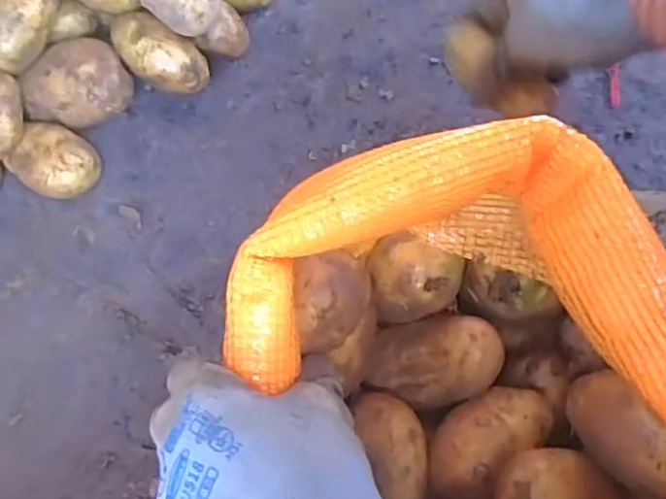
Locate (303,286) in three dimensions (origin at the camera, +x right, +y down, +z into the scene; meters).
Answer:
(-0.015, 0.020, 0.340)

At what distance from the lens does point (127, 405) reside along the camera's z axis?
50.4 centimetres

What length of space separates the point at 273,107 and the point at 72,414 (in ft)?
1.03

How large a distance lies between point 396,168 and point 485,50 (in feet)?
0.64

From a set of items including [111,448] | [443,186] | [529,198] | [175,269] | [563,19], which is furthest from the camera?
[175,269]

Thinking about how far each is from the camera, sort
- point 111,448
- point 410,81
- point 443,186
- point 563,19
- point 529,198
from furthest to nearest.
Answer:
point 410,81 → point 111,448 → point 563,19 → point 529,198 → point 443,186

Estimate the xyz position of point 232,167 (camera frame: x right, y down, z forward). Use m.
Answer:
(-0.089, -0.073, 0.578)

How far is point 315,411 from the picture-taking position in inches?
10.75

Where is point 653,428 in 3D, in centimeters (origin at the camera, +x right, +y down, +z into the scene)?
(15.1, 8.4, 30.7)

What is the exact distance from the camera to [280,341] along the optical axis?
29.7 centimetres

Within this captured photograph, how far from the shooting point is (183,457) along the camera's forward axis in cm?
26.2

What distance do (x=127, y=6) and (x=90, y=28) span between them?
42 millimetres

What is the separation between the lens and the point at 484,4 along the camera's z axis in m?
0.45

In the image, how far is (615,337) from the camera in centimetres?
29.4

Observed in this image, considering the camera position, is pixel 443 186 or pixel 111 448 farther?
pixel 111 448

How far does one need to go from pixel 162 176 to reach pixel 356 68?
207 mm

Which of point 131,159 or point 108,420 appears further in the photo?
point 131,159

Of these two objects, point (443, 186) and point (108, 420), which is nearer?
point (443, 186)

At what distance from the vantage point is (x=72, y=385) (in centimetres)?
51.3

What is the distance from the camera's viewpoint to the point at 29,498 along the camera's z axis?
483 millimetres

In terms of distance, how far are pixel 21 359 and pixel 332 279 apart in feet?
1.04

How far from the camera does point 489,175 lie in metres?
0.30

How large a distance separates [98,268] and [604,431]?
1.335 feet
